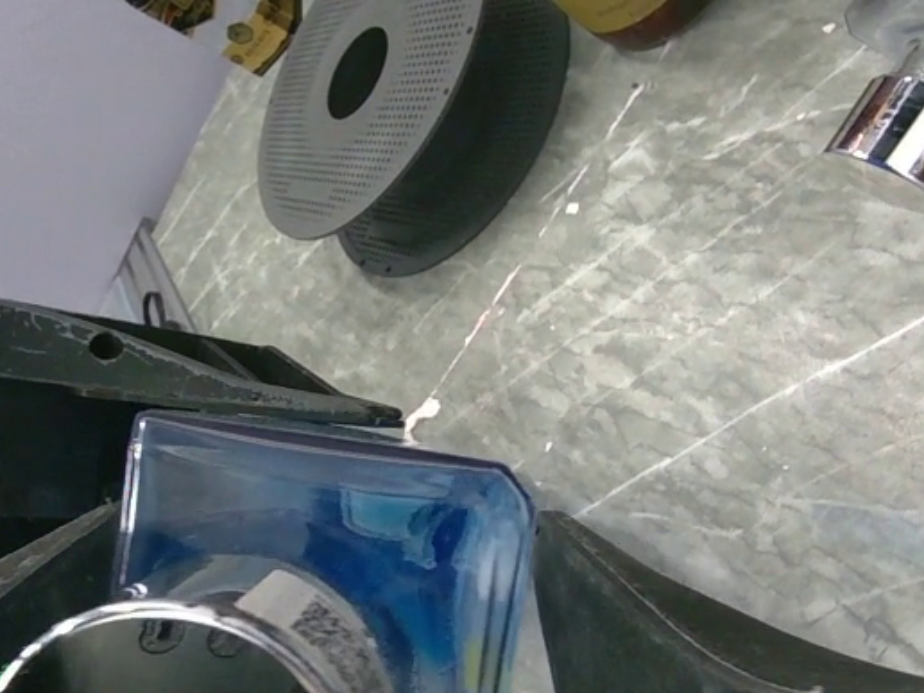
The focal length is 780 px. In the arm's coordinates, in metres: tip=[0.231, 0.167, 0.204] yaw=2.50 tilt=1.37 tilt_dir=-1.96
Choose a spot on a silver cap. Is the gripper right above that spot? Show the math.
Silver cap: pixel (917, 133)
Where the gripper would land: (782, 618)
Error right in the image ~ 0.088 m
Error up in the image ~ 0.099 m
Image right, in the arm's axes = (cos(yaw), sin(yaw)) = (cos(2.50), sin(2.50)) = (-0.801, 0.598)
Image up, in the arm's axes = (-sin(yaw), cos(yaw)) = (-0.598, -0.801)
Move = error right * image right + error up * image up = 0.088 * (-0.801, 0.598) + 0.099 * (-0.598, -0.801) = (-0.130, -0.027) m
Goal = tip + move = (0.231, 0.167) + (-0.130, -0.027) = (0.101, 0.140) m
Length of the move = sqrt((-0.130)**2 + (-0.027)**2) = 0.133 m
Lined up (within 0.02 m)? 0.133 >= 0.02, so no
